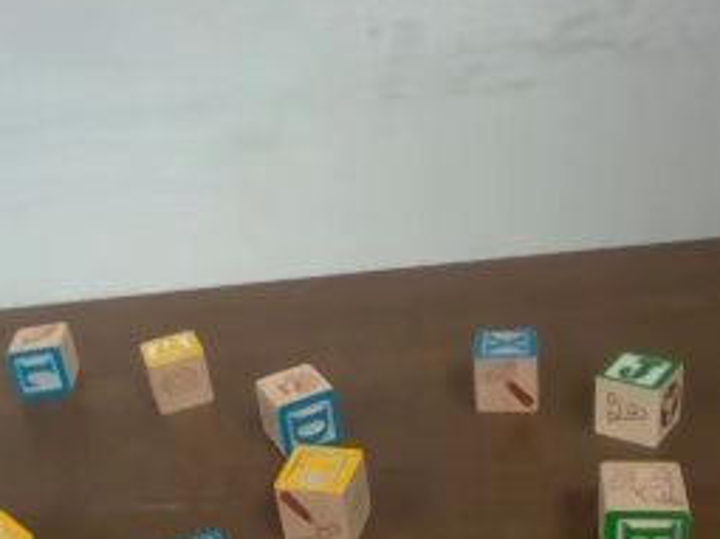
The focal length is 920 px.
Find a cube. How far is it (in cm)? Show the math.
Position in the image: (648, 520)
Edges: (600, 519), (690, 519)
Size in pixels = 690 - 600 = 90 px
Real size ≈ 3.2 cm
Distance = focal length * real size / size in pixels = 920 * 3.2 / 90 = 32.7 cm
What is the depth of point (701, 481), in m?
0.39
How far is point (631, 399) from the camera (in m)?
0.41
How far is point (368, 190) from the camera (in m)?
0.60
